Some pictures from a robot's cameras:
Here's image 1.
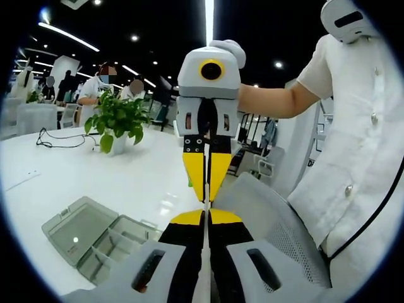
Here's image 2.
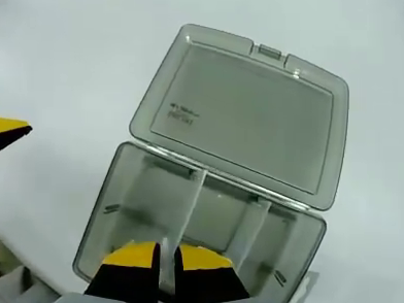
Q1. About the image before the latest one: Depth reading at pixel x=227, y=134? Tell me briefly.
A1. Roughly 141 mm from the viewpoint.

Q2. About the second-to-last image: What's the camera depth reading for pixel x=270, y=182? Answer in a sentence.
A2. I'd estimate 2270 mm.

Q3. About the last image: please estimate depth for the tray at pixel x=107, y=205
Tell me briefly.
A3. Roughly 152 mm from the viewpoint.

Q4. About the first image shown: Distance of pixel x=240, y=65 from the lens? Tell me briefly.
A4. 144 mm from the camera.

